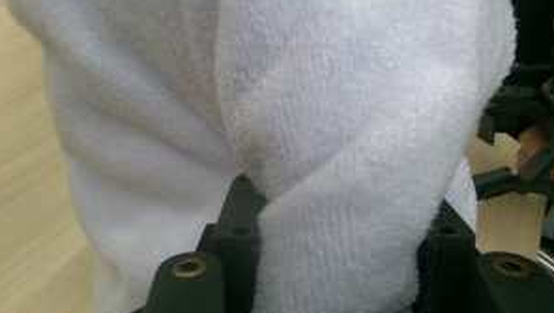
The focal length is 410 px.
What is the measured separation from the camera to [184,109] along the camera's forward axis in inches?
3.98

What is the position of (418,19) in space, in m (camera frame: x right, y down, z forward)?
(0.026, -0.025, 0.075)

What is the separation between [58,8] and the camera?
99 mm

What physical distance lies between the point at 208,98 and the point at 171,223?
0.044 meters

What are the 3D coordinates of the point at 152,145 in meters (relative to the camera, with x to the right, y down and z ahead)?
(-0.034, -0.003, 0.112)

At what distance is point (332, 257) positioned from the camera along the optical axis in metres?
0.071

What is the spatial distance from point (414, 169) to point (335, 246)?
0.063 feet

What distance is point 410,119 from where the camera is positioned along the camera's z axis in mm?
70

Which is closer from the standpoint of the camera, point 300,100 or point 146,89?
point 300,100

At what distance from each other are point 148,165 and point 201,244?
0.038 meters

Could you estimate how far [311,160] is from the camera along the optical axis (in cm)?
7.5

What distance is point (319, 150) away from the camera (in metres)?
0.074

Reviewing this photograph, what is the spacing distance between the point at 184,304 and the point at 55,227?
8.73 inches

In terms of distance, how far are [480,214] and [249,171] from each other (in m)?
0.342

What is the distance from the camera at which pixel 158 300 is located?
0.062m

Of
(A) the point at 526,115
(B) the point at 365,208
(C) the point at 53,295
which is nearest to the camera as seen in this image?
(B) the point at 365,208

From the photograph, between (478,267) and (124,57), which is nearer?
(478,267)

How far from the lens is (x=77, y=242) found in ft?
0.807

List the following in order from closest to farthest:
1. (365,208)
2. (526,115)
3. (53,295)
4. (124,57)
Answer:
(365,208) → (124,57) → (53,295) → (526,115)

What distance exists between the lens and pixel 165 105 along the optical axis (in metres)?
0.101

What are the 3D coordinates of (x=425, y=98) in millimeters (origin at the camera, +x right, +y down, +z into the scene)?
(26, -10, 71)

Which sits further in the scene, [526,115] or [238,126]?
[526,115]

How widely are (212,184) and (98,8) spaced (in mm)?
51
